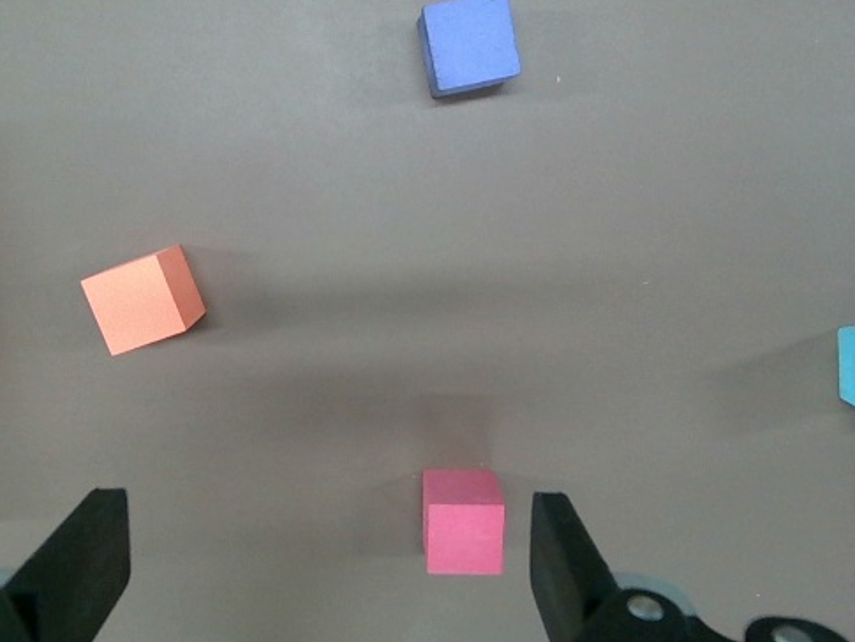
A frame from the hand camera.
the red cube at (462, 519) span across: 0.06 m
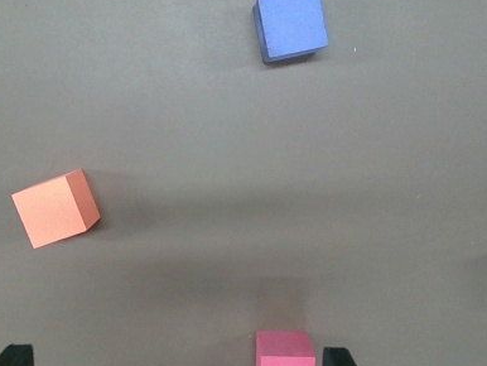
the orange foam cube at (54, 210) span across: 0.08 m
